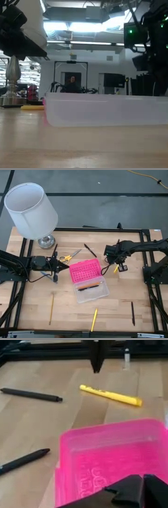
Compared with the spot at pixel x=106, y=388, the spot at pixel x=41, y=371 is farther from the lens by 10.7 cm.
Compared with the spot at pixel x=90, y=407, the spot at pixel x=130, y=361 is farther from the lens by 15.4 cm.
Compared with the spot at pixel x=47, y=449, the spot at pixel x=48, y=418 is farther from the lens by 7.8 cm.
